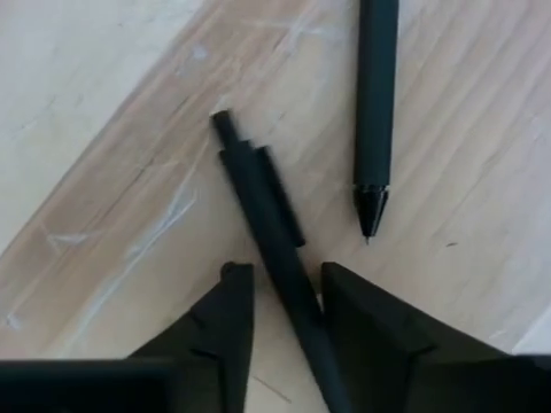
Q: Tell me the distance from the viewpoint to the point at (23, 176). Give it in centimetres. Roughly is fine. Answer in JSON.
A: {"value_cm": 8}
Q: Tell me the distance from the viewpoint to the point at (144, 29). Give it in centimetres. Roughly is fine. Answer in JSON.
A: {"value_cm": 8}
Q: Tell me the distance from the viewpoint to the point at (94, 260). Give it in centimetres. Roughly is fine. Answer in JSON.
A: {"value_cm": 8}
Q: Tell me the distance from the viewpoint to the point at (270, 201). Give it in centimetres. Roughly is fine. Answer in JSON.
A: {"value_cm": 8}
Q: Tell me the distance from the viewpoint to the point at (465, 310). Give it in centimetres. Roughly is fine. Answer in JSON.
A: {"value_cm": 9}
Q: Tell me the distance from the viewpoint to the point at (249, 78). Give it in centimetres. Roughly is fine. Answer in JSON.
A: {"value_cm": 8}
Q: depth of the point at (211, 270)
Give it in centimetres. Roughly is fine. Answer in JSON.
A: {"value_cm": 9}
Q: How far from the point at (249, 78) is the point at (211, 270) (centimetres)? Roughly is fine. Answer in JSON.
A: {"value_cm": 4}
